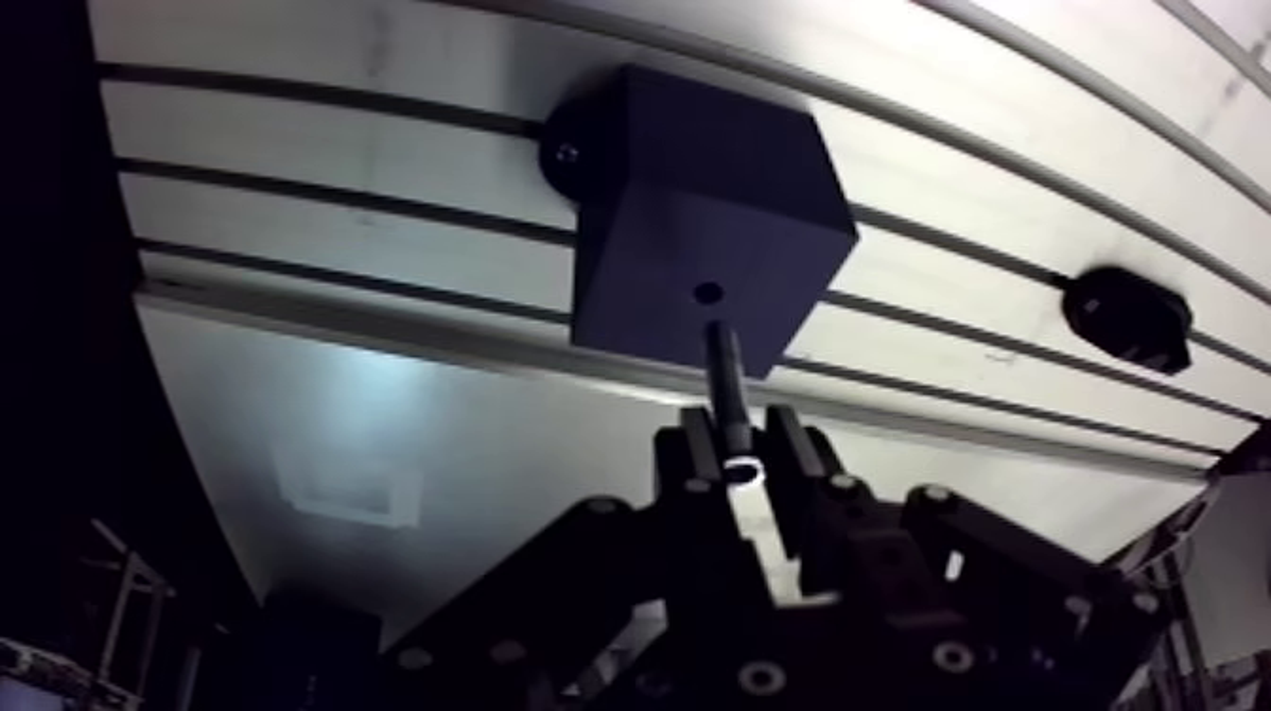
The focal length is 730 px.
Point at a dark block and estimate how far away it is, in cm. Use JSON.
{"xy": [691, 167], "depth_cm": 21.0}
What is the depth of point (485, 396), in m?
0.370
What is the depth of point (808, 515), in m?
0.137
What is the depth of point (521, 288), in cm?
32.8
